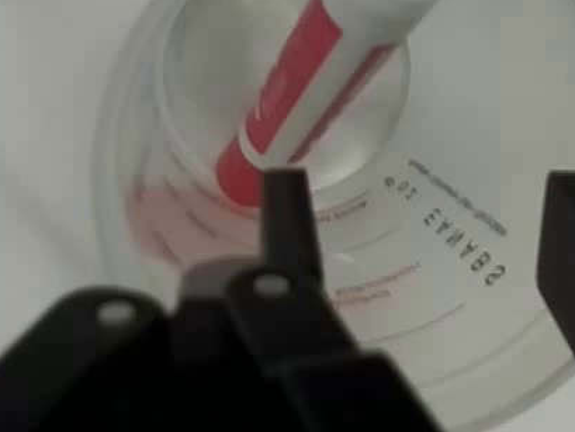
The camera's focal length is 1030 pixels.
Q1. From this vantage point, how far off is pixel (66, 30)?
A1. ~25.5 centimeters

Q2. What's the range from the camera to the red-and-white marker at (324, 61)?
A2. ~17.9 centimeters

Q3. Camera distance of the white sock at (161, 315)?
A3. White sock not visible

Q4. Tell me how far into the scene pixel (311, 404) sits, measured from the camera.
A4. ~9.8 centimeters

